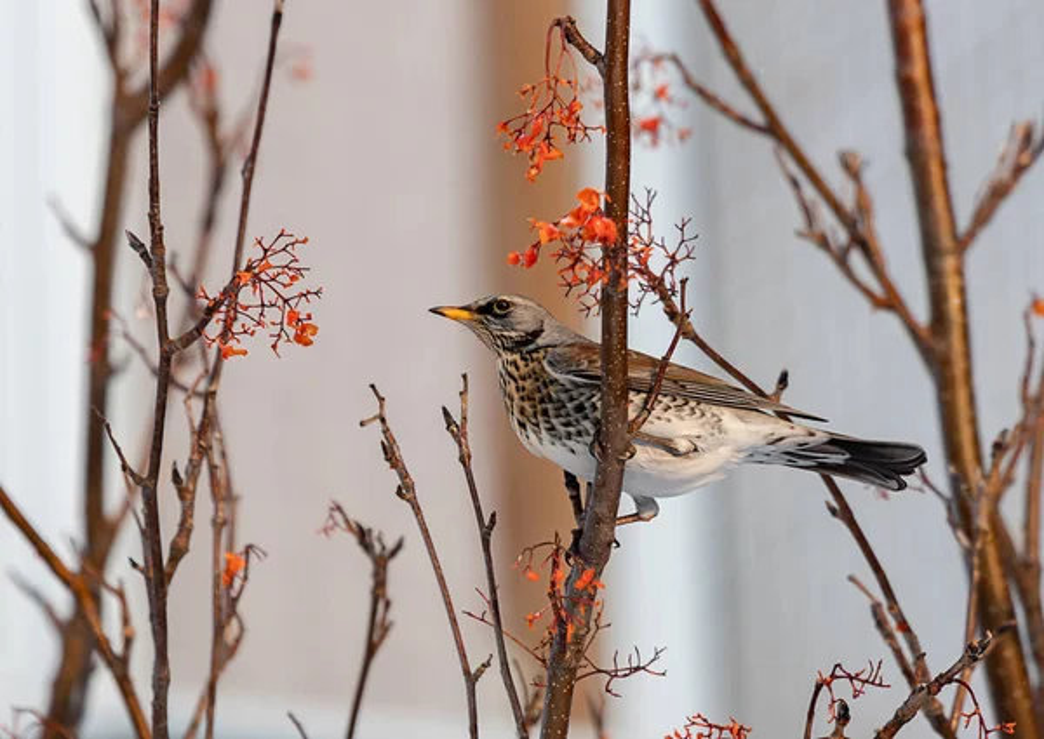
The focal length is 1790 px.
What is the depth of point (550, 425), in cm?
85.1
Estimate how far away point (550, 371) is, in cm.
87.8
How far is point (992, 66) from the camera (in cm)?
116.2
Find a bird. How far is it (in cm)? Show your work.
Position in the image: (674, 421)
Opposite edges: (430, 310), (903, 487)
Size in pixels = √((903 - 430)² + (487 - 310)²) = 505 px
Physical size ≈ 24.5 cm
Distance from the camera = focal length · physical size / size in pixels = 1790 · 24.5 / 505 = 86.8 cm
